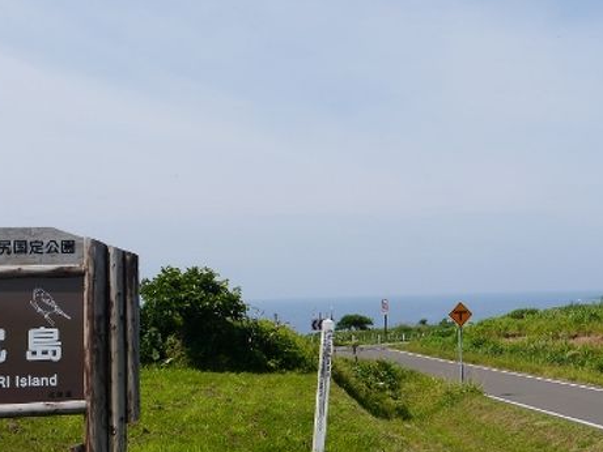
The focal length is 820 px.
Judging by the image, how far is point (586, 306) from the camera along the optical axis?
45.0 m

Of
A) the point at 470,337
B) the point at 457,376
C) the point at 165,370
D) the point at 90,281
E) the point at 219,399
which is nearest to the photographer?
the point at 90,281

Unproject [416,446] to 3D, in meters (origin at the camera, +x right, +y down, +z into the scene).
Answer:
(1.91, 3.66, 13.48)

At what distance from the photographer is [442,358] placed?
3770 cm

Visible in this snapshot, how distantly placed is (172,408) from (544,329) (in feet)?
94.6

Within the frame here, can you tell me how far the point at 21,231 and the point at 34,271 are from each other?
25.2 inches

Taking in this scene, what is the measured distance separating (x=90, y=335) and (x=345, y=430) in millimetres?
5167

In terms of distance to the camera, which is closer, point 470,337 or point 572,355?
point 572,355

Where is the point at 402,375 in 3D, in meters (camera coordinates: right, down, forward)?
(3.20, 4.76, 25.83)

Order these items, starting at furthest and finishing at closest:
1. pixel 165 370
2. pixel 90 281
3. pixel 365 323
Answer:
pixel 365 323, pixel 165 370, pixel 90 281

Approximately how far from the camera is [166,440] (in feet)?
35.2

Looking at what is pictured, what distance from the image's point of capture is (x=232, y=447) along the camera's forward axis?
417 inches

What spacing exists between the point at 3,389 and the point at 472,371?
2378cm

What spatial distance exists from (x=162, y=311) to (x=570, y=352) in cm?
1873

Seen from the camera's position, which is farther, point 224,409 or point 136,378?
point 224,409

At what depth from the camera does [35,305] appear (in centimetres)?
815

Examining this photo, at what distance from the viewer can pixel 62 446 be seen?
10638 mm

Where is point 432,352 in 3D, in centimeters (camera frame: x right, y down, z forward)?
(658, 636, 4083)

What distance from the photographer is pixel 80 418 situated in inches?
485

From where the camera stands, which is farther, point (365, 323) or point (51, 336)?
point (365, 323)

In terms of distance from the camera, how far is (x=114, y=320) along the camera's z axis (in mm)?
8045

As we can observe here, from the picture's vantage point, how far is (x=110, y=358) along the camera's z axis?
8.05 m

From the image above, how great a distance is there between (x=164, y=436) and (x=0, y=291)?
373 centimetres
